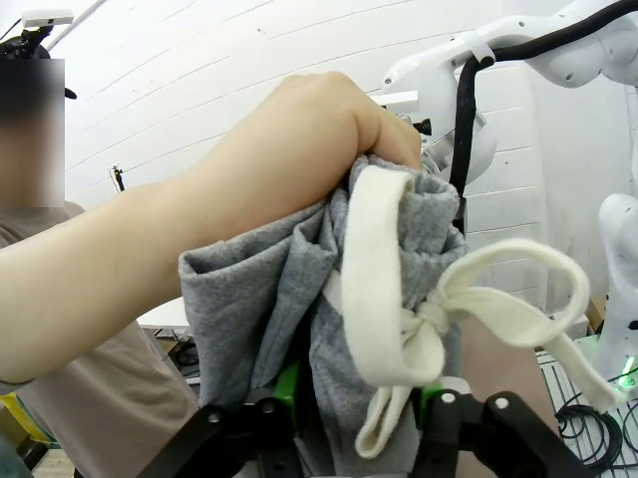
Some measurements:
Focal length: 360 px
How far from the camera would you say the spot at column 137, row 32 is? Around 1.66 m.
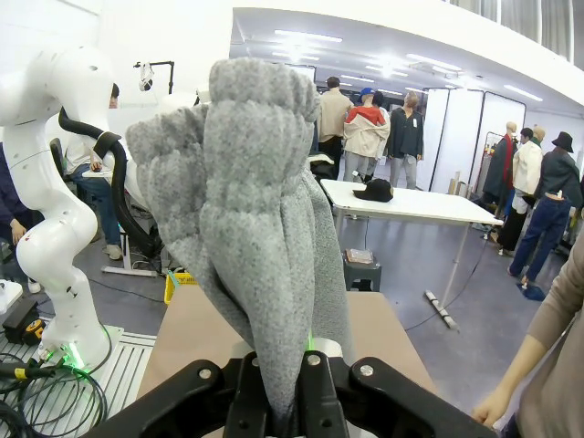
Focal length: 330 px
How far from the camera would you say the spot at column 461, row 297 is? Around 2.55 m.
